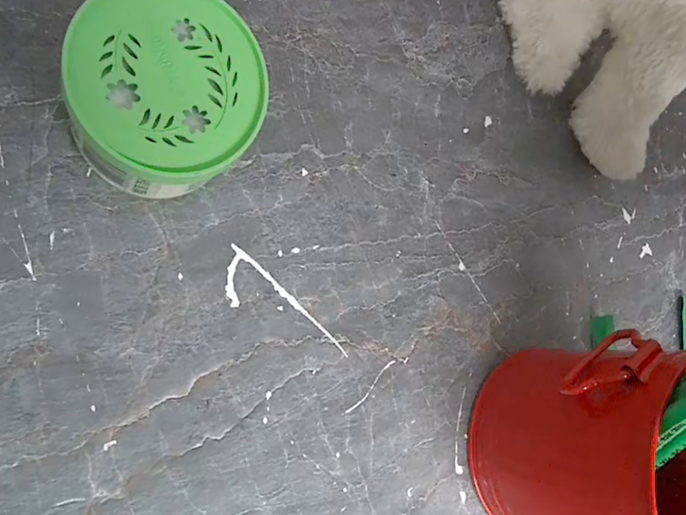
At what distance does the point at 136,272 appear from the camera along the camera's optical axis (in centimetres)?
26.0

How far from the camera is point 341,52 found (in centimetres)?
30.7

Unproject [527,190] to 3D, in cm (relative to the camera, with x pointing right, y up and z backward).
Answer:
(10.4, 3.5, -34.2)

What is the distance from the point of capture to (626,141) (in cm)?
33.6

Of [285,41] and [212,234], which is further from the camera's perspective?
[285,41]

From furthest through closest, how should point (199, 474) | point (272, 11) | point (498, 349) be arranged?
point (498, 349) → point (272, 11) → point (199, 474)

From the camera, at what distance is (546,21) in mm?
320

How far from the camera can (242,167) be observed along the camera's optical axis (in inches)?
11.09

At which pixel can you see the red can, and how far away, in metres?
[560,459], 0.247 metres

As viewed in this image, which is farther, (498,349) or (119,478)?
(498,349)

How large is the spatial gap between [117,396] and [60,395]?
19 mm

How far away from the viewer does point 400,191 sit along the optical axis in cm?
31.1

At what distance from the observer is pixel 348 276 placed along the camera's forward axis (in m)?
0.295

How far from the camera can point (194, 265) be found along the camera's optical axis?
26.9 centimetres

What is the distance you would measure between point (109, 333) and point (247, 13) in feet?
0.469

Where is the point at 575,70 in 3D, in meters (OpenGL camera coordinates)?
(0.139, 0.104, -0.362)

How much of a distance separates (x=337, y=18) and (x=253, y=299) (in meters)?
0.134

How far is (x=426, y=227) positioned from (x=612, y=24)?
13.8cm
